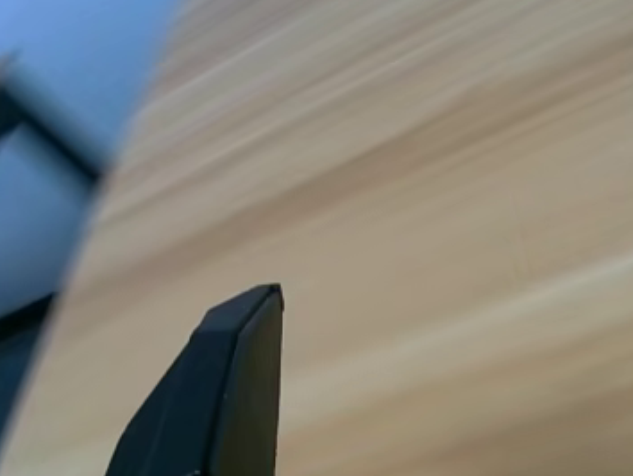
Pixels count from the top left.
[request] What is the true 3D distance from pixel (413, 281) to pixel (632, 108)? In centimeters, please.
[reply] Measured point to point, pixel (413, 281) and pixel (632, 108) are 12.7 centimeters apart.
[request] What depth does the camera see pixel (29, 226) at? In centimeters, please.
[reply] From where the picture was taken, pixel (29, 226) is about 180.5 centimeters away.
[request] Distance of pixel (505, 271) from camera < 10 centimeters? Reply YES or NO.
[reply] NO
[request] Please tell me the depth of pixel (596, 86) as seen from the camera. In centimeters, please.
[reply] Relative to the camera, pixel (596, 86) sits at a depth of 33.4 centimeters.
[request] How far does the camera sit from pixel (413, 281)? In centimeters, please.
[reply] The z-distance from the camera to pixel (413, 281) is 31.5 centimeters.
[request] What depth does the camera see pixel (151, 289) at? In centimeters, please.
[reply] The camera sees pixel (151, 289) at a depth of 44.9 centimeters.
